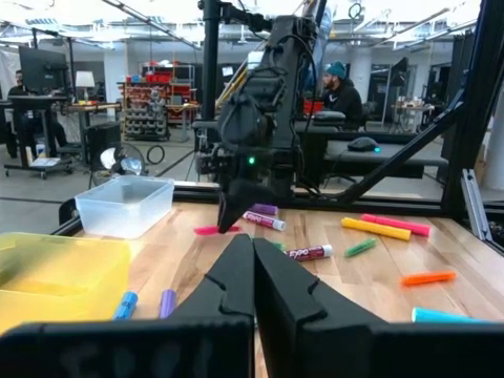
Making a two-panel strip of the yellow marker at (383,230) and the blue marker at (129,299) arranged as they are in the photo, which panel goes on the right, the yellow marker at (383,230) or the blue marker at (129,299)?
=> The yellow marker
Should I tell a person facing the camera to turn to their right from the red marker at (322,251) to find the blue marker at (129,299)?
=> Yes
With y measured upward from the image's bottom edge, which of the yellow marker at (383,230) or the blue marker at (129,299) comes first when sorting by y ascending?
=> The blue marker
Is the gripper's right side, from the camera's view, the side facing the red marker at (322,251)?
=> Yes
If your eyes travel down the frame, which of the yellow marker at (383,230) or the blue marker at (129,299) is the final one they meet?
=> The blue marker
